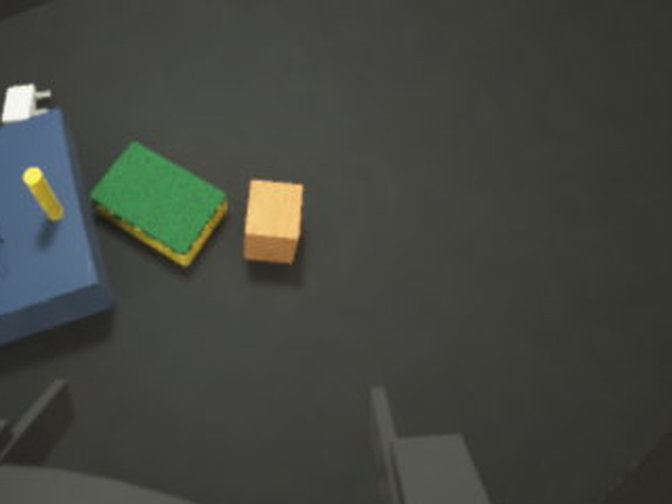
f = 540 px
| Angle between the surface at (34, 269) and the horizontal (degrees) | 0 |
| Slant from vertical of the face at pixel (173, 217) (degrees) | 90 |
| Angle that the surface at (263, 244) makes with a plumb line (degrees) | 1 |
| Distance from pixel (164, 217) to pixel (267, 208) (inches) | 3 |
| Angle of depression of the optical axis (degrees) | 66 |
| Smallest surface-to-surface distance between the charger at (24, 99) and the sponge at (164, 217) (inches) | 4 |
